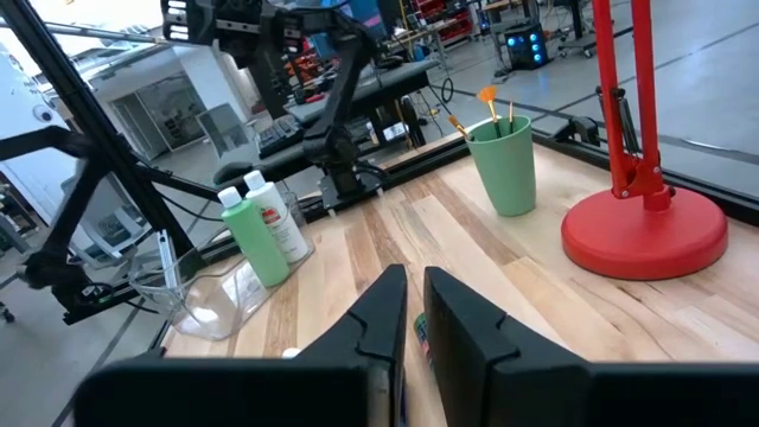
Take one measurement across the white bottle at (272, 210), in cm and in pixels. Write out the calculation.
Actual size ≈ 16.5 cm
Edges: (248, 173), (302, 256)
Size in the image = √((302 - 248)² + (256 - 173)²) = 99 px
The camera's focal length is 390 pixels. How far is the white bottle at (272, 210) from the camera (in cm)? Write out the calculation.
Distance from the camera = focal length · actual size / size in the image = 390 · 16.5 / 99 = 65.0 cm
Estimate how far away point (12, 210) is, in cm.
332.3
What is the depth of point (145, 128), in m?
4.657
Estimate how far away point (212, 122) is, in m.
3.940
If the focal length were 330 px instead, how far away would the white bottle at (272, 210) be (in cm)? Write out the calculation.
Distance from the camera = focal length · actual size / size in the image = 330 · 16.5 / 99 = 55.0 cm
